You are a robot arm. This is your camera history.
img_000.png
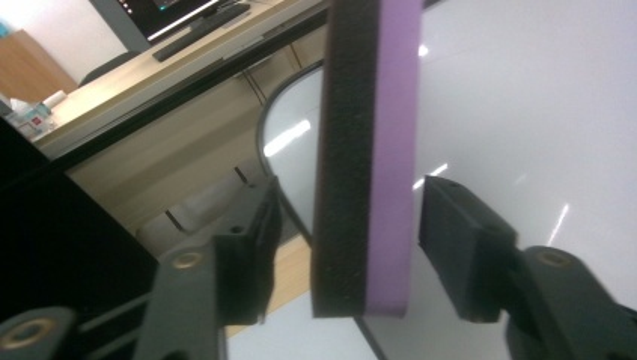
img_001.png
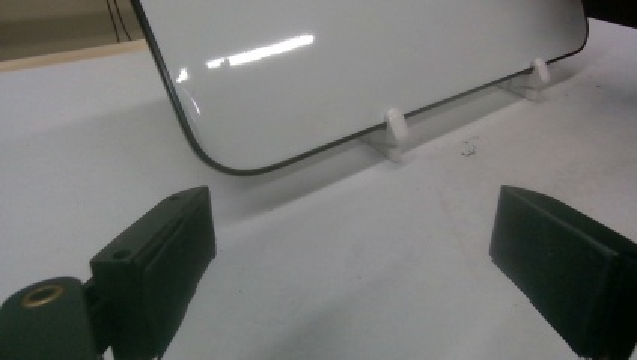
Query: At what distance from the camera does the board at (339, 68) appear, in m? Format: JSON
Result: {"answer_m": 0.201}
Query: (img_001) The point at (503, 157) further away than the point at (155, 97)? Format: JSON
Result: {"answer": false}
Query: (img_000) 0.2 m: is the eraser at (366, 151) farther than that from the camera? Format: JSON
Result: {"answer": false}
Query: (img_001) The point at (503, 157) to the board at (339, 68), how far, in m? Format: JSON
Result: {"answer_m": 0.137}
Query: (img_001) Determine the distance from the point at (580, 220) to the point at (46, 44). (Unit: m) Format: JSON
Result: {"answer_m": 1.566}
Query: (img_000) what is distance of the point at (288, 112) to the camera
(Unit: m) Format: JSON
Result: {"answer_m": 0.145}
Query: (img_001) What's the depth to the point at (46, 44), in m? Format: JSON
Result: {"answer_m": 1.152}
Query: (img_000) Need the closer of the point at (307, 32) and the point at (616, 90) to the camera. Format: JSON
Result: {"answer": "point at (616, 90)"}
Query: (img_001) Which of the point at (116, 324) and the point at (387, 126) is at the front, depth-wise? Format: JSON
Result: {"answer": "point at (116, 324)"}
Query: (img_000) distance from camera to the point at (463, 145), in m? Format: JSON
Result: {"answer_m": 0.149}
